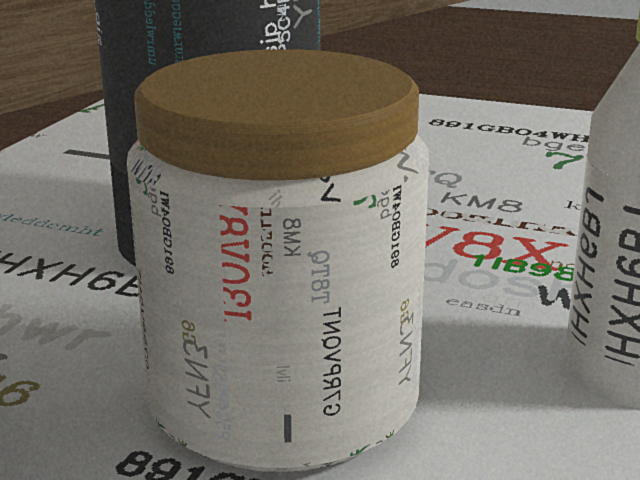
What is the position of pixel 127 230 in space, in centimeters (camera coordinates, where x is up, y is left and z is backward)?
(0.4, 7.8, -41.2)

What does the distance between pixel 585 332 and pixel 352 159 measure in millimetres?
115

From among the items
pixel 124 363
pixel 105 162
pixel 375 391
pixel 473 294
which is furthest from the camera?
pixel 105 162

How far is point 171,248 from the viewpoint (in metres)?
0.267

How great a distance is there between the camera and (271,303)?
0.863 feet

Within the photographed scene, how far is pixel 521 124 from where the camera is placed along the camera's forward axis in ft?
1.914

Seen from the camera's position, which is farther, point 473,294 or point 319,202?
point 473,294

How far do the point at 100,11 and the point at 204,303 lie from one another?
16.1cm

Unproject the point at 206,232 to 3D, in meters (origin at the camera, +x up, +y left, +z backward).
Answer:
(0.002, 0.029, -0.259)

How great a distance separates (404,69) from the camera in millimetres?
3682

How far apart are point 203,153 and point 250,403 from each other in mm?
71

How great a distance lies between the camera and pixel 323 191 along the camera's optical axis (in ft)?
0.837

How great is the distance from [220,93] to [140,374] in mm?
113

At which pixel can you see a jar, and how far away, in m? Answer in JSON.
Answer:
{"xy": [279, 253], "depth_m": 0.257}

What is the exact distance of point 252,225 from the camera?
25.4 centimetres

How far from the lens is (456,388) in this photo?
332 mm

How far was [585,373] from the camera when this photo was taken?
0.330m

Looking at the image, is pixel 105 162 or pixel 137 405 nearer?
pixel 137 405
